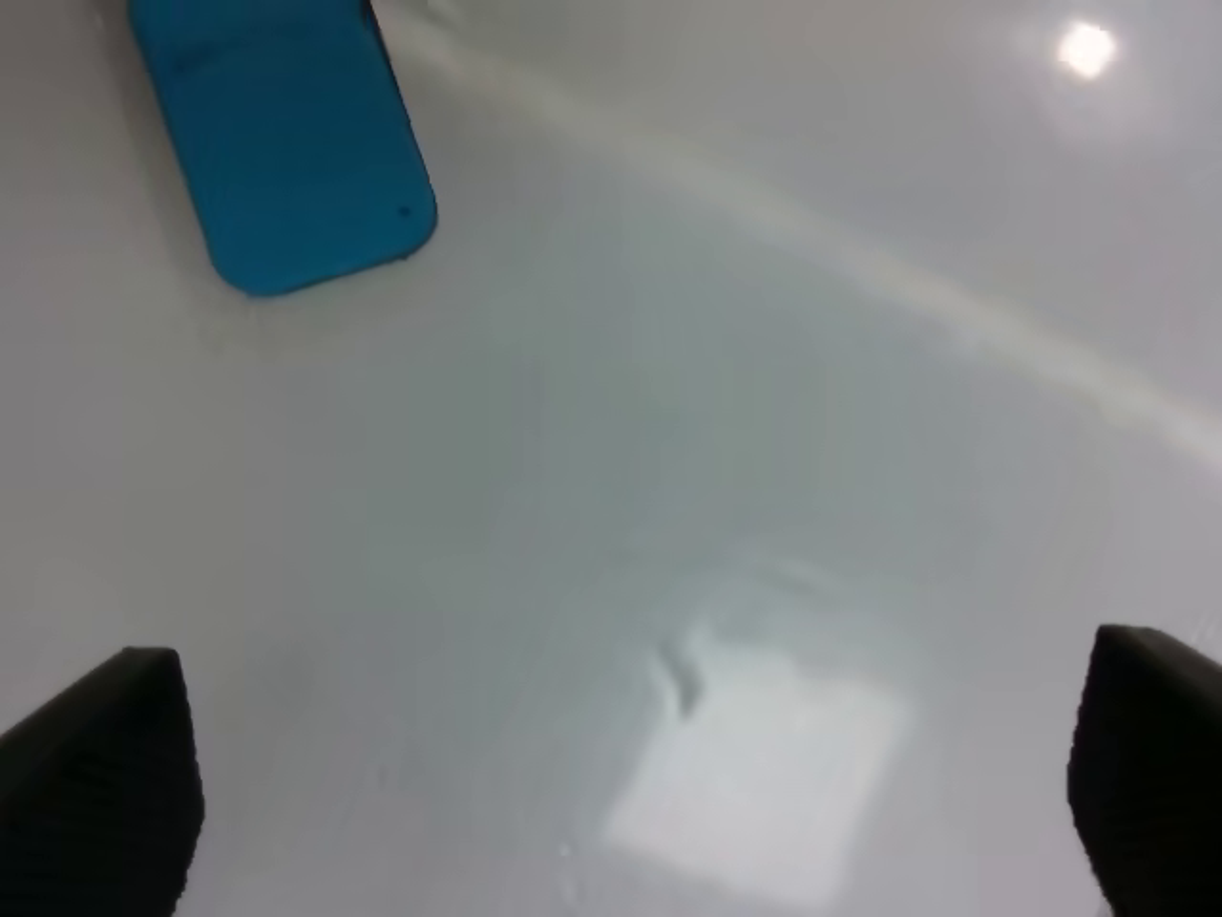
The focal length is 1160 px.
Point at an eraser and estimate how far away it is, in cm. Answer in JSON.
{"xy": [289, 140], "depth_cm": 27.4}
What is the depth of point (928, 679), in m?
0.33
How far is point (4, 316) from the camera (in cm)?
29.0
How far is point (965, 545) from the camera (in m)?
0.32
